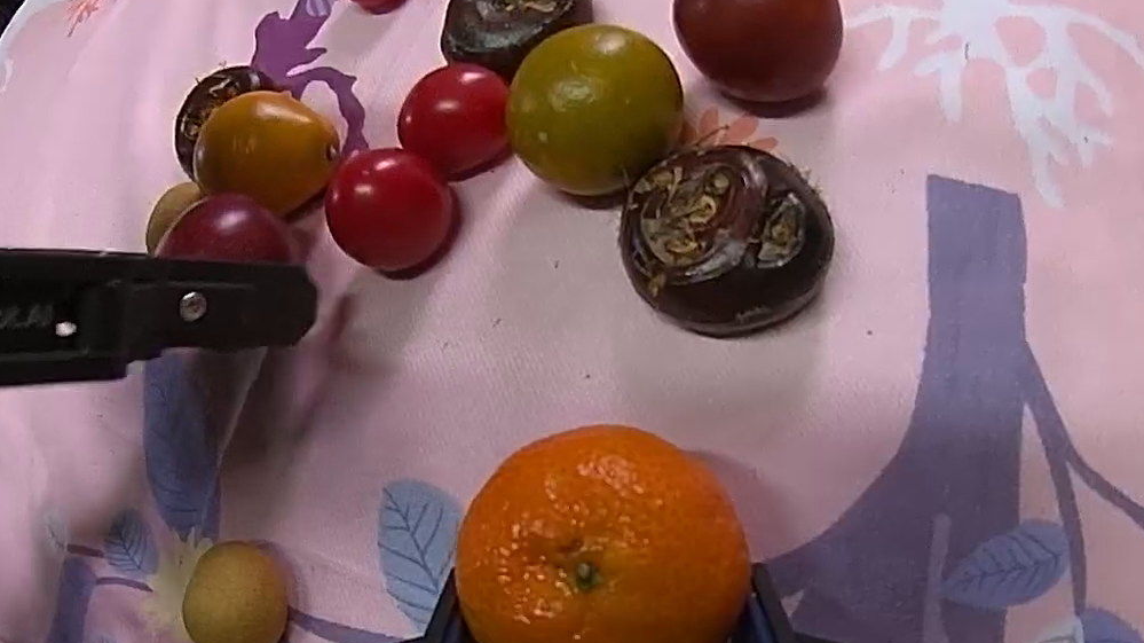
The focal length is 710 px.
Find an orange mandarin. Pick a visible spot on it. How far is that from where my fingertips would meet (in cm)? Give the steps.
Where the fingertips would meet: pixel (618, 602), depth ≈ 12.9 cm
Orange mandarin: pixel (606, 563), depth ≈ 9.3 cm
Ahead = object depth - fingertip depth = 9.3 - 12.9 = -3.6 cm
Right of the fingertips ≈ -0.2 cm
Down from the fingertips ≈ -1.6 cm
Total distance = √(ahead² + right² + down²) = √((-3.6)² + (-0.2)² + (-1.6)²) = 3.9 cm
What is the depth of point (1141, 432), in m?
0.116
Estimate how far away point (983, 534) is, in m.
0.121
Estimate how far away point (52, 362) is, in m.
0.075
